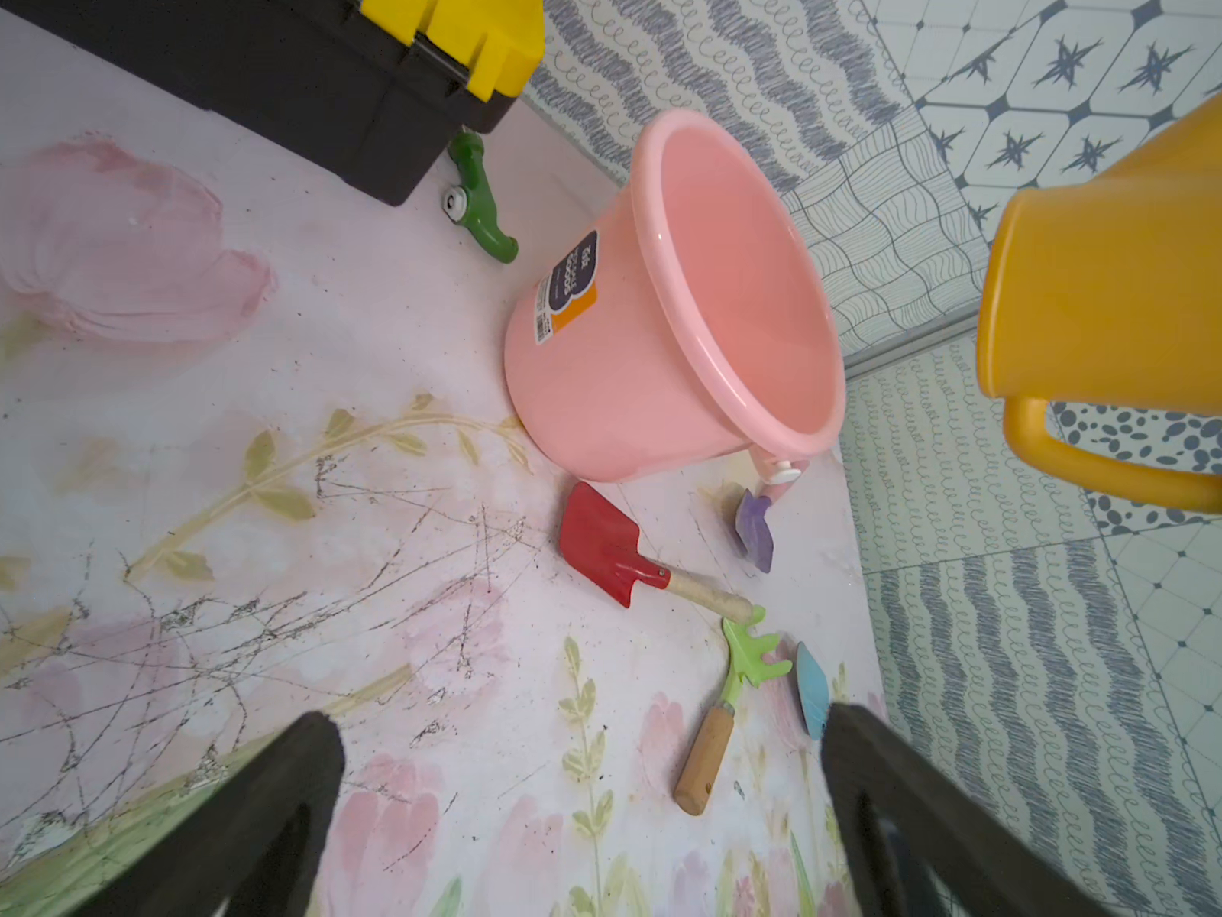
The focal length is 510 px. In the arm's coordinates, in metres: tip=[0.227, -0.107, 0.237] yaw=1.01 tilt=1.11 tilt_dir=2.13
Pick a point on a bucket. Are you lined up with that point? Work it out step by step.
Bucket: pixel (670, 341)
Going straight down, the gripper lands at: (279, 734)
Offset right in the image ≈ 0.102 m
Offset up in the image ≈ 0.165 m
Image right, in the arm's axes = (cos(yaw), sin(yaw)) = (cos(1.01), sin(1.01)) = (0.532, 0.847)
Image up, in the arm's axes = (-sin(yaw), cos(yaw)) = (-0.847, 0.532)
Move = offset right * image right + offset up * image up = 0.102 * (0.532, 0.847) + 0.165 * (-0.847, 0.532) = (-0.085, 0.174) m
Target = tip + move = (0.227, -0.107) + (-0.085, 0.174) = (0.142, 0.067) m
Distance to move = sqrt((-0.085)^2 + 0.174^2) = 0.194 m
Lined up (within 0.02 m)? 0.194 >= 0.02, so no
